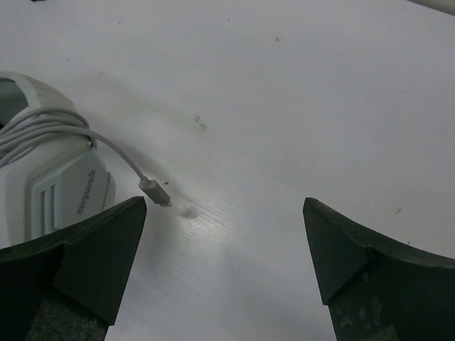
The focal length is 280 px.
1. If I wanted my jaws lined up with the earcup at x=50, y=185, how far would I slide sideways? Use a full sentence.
Measured sideways from the fingers, the position of the earcup at x=50, y=185 is 124 mm to the left.
2. What is the depth gap between the gripper fingertips and the earcup at x=50, y=185, along the approach direction only? Use a full sentence.
The approach-axis offset between the TCP and the earcup at x=50, y=185 is 35 mm.
3. Compute the distance from the fingertips to the metal plug at x=154, y=190. Use a full sentence.
The straight-line distance between the gripper tips and the metal plug at x=154, y=190 is 180 mm.
